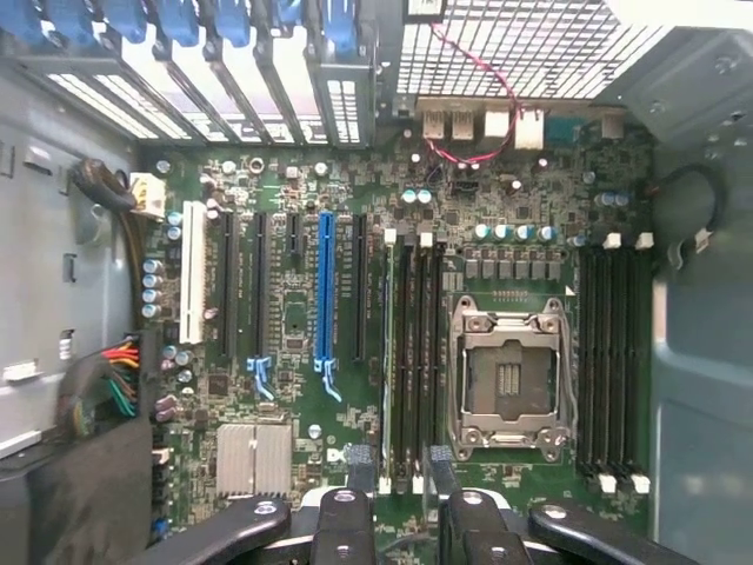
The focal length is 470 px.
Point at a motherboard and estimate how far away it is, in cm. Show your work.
Position in the image: (391, 299)
Endpoints: (165, 340), (644, 324)
Size in the image = sqrt((644 - 165)^2 + (340 - 324)^2) = 479 px
Actual size ≈ 30.4 cm
Depth = focal length * actual size / size in the image = 470 * 30.4 / 479 = 29.8 cm
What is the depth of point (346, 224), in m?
0.294
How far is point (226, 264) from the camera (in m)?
0.285
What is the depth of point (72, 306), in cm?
23.6
